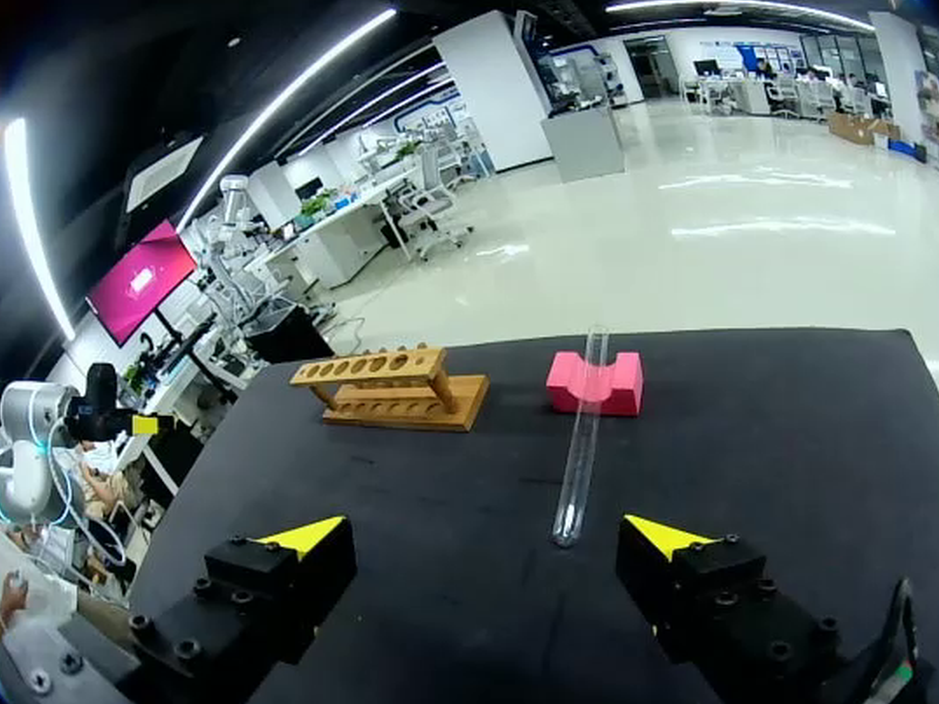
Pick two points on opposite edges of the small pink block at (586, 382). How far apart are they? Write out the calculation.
Actual size ≈ 8.2 cm
Edges: (547, 382), (641, 384)
Apparent size = √((641 - 547)² + (384 - 382)²) = 94 px
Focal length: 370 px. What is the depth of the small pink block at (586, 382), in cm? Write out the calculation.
Depth = focal length × actual size / apparent size = 370 × 8.2 / 94 = 32.3 cm
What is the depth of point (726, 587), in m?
0.063
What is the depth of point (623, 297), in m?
1.751
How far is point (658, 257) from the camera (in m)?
1.887
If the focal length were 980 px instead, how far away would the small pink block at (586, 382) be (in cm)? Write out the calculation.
Depth = focal length × actual size / apparent size = 980 × 8.2 / 94 = 85.5 cm
